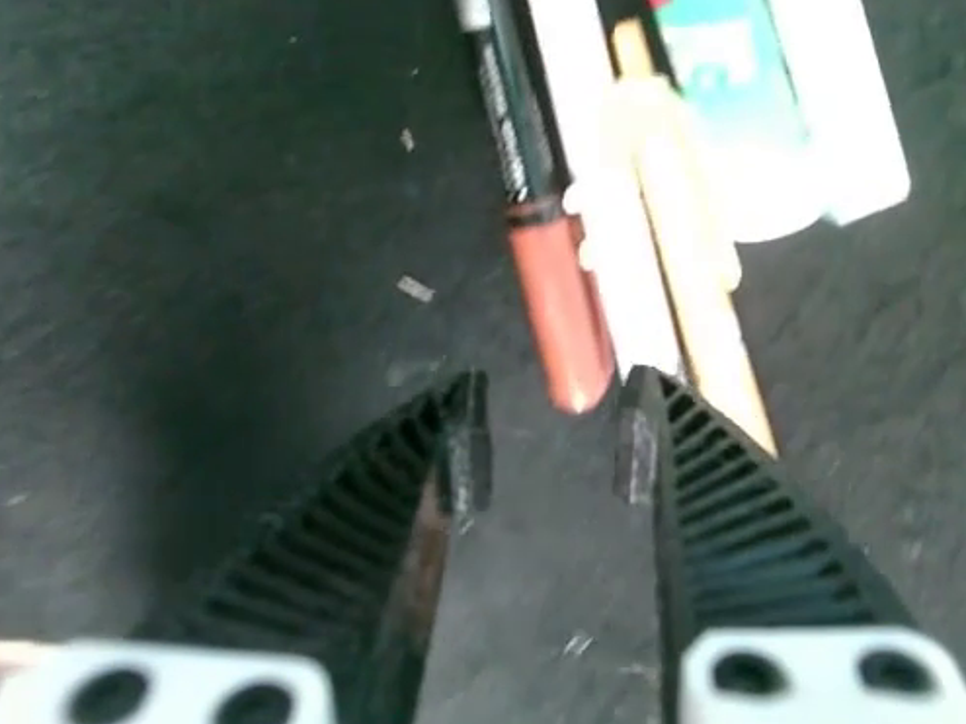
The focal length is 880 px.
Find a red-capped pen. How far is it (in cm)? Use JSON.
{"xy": [494, 116], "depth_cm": 17.4}
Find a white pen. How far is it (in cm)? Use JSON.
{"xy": [561, 86], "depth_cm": 17.3}
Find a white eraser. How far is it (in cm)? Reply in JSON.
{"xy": [830, 49], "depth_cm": 17.7}
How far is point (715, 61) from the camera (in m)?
0.173
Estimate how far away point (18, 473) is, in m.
0.179
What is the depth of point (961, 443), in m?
0.211
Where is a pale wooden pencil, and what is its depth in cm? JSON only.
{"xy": [697, 283], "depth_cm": 18.3}
